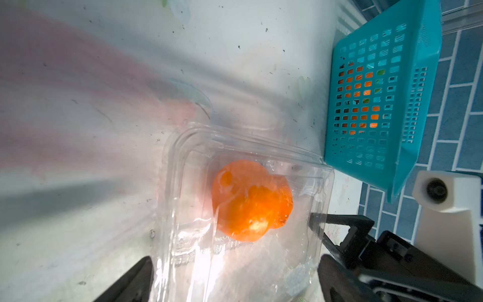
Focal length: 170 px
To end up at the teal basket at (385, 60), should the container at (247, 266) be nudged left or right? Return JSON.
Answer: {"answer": "right"}
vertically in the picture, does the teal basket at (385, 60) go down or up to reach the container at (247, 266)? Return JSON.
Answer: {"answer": "down"}
